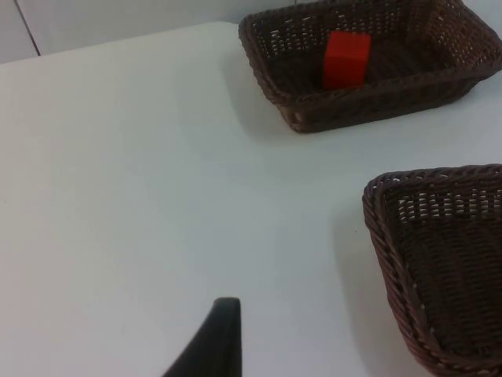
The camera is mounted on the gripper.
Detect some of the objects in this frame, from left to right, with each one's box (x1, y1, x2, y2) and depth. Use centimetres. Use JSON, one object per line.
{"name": "brown wicker basket", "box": [239, 0, 502, 132], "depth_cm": 64.7}
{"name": "red block", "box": [323, 31, 371, 90], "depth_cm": 56.1}
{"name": "brown wicker basket", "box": [363, 165, 502, 377], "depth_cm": 46.4}

